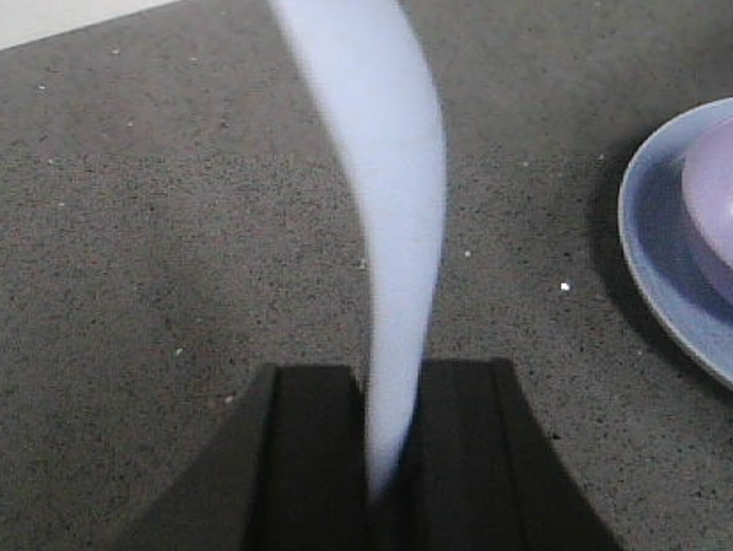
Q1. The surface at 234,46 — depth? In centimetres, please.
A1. 59.8

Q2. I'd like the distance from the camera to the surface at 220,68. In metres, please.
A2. 0.584

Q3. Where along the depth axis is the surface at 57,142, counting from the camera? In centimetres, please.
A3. 54.3

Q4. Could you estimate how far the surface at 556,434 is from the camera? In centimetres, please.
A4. 42.5

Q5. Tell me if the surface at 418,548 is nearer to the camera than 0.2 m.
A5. Yes.

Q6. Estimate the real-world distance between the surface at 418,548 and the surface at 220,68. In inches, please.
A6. 21.0

